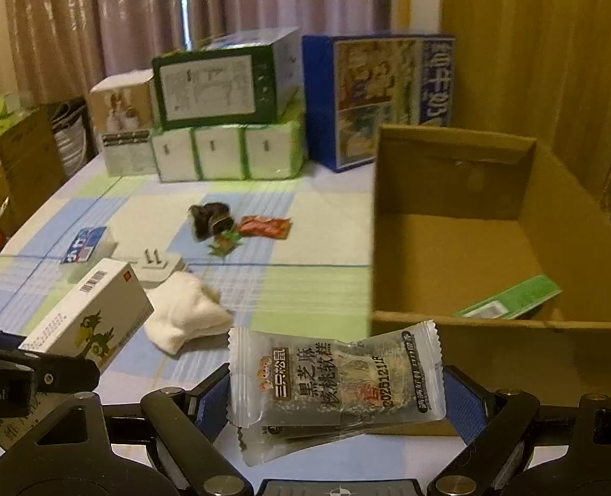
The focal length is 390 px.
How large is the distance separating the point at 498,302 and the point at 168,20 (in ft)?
5.40

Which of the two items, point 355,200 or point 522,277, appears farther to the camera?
point 355,200

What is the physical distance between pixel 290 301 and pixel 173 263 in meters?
0.15

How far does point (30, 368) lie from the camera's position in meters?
0.12

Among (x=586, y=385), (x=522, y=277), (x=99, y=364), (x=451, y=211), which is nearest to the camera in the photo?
(x=99, y=364)

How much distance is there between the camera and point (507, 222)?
0.51 m

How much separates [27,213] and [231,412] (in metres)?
1.45

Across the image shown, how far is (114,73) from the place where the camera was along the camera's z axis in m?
1.51

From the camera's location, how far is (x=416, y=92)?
65.1 cm

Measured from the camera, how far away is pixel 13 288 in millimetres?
465

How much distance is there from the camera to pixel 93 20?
4.439ft

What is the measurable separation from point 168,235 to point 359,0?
1289mm

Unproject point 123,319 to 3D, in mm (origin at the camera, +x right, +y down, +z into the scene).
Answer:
(-105, 39, 209)

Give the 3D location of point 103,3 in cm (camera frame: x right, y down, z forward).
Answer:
(-89.7, -107.2, 131.6)

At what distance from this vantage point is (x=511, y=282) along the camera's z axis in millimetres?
414

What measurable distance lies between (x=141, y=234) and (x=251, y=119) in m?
0.24

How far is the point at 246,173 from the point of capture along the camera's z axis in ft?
2.12

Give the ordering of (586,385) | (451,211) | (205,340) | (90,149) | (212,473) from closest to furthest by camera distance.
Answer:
1. (212,473)
2. (586,385)
3. (205,340)
4. (451,211)
5. (90,149)

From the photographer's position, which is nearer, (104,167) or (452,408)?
(452,408)

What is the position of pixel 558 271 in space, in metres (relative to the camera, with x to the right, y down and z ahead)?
(0.281, 0.022, 0.376)

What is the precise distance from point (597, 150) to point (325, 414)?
100.8cm

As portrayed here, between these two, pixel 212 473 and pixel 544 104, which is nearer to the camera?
pixel 212 473

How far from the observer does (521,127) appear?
0.76m
